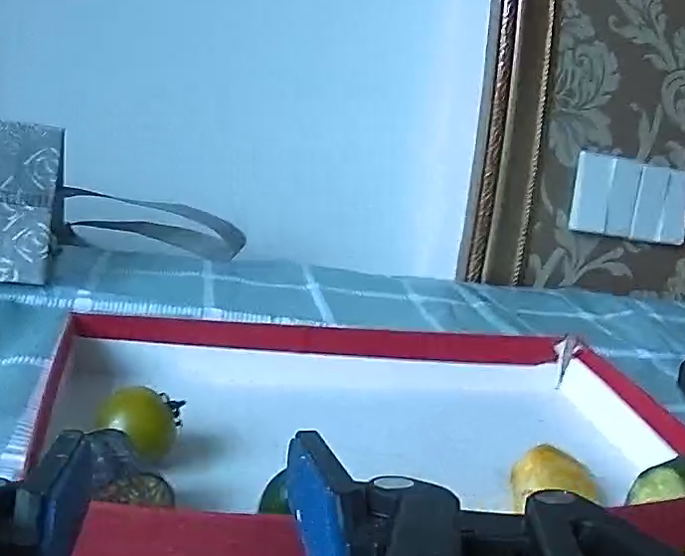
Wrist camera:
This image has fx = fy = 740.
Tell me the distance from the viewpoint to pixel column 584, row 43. Roughly 78.9 centimeters.
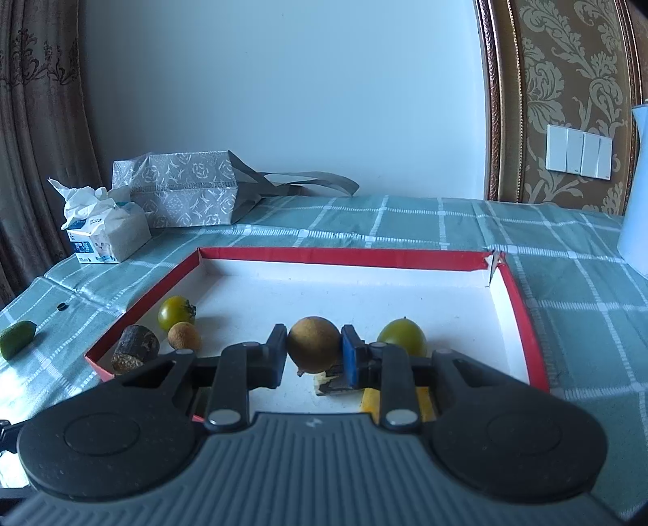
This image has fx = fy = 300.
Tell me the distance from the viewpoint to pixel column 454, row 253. Roughly 25.5 centimeters.
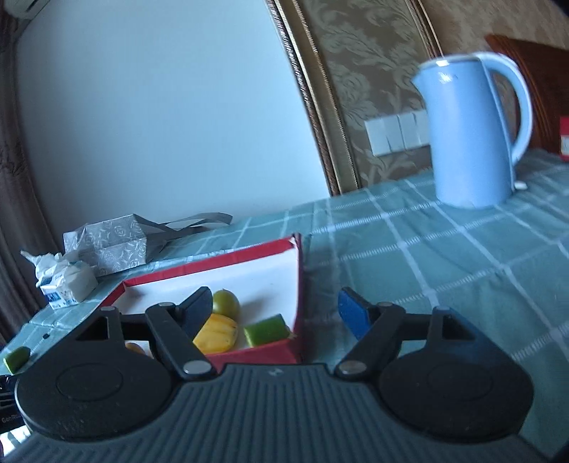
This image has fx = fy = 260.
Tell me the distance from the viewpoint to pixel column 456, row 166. Roughly 32.9 centimeters.
